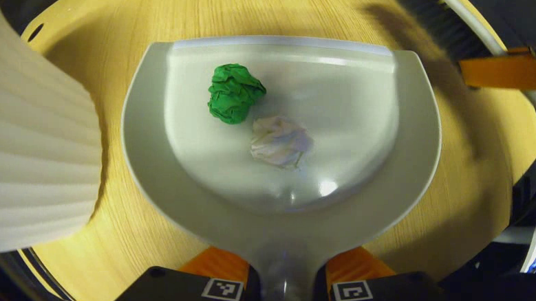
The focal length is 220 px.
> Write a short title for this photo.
Crumpled Balls in a Dustpan
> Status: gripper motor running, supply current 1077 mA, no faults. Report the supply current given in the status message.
The supply current is 1077 mA.
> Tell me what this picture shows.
A gripper with orange parts holds a pale dustpan-like scoop containing a green crumpled ball and a whitish one, above a round wooden table with a ribbed white object at the left.
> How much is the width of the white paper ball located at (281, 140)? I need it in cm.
3.6
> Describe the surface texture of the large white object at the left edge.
It has a ribbed surface with a series of parallel ridges.
